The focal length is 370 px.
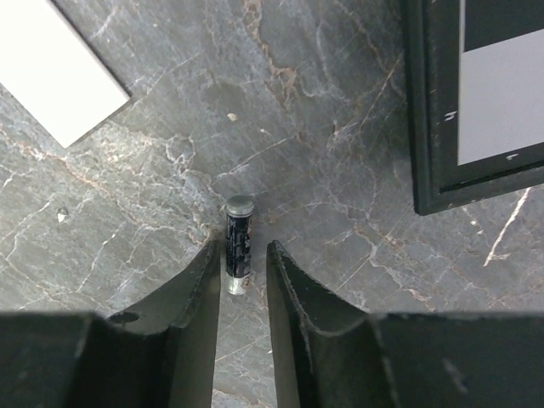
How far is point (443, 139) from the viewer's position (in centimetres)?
12.0

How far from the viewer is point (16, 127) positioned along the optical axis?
0.116 m

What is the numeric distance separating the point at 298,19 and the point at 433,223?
0.330ft

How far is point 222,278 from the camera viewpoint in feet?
0.521

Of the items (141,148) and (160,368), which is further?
(141,148)

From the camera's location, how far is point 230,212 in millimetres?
140

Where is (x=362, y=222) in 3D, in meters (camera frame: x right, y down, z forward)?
(0.037, 0.008, 0.156)

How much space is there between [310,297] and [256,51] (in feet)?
0.256

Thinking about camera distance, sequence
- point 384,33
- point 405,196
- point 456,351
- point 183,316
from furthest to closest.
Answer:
1. point 405,196
2. point 384,33
3. point 183,316
4. point 456,351

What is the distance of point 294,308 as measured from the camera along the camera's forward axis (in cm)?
8.0

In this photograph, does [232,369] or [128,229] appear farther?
[232,369]

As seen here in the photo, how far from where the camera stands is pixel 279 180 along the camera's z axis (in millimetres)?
141

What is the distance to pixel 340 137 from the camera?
0.446 ft

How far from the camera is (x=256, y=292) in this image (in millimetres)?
166

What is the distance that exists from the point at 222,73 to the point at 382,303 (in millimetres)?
130

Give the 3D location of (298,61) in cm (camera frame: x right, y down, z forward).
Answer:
(0.9, -4.7, 12.1)

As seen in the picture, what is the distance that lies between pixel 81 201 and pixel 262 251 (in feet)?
0.242

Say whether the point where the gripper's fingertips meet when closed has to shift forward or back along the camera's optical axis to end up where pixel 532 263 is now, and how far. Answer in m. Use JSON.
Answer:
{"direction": "forward", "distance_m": 0.033}

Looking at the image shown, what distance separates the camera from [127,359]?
40mm

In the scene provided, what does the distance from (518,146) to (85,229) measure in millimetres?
156

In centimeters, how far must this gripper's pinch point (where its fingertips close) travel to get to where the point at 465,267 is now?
10.6

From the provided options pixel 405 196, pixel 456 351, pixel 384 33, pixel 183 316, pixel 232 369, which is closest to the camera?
pixel 456 351

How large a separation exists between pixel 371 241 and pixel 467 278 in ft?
0.188

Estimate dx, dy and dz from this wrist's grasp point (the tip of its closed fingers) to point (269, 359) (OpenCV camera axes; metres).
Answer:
(0.010, 0.063, 0.040)

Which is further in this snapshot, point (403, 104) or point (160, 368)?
point (403, 104)

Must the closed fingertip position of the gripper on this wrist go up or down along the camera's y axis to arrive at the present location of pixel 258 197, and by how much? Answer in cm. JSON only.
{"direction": "up", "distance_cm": 2.0}

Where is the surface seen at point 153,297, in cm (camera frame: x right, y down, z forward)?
(-2.8, 2.2, 8.6)
